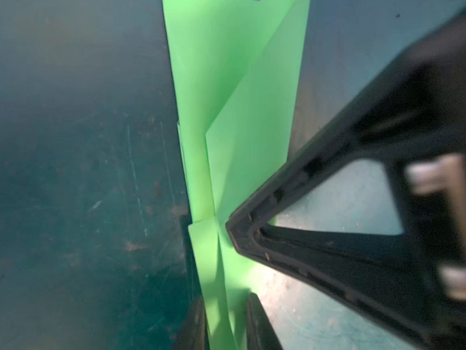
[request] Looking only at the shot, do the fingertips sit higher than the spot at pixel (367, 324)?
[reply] yes
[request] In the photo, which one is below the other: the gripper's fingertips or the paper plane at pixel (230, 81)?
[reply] the gripper's fingertips
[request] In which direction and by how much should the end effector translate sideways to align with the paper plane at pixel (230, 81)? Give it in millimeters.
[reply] right: 4
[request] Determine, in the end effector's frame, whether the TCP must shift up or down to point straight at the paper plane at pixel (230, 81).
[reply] up
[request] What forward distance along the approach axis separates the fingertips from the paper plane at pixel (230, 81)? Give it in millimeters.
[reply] 54
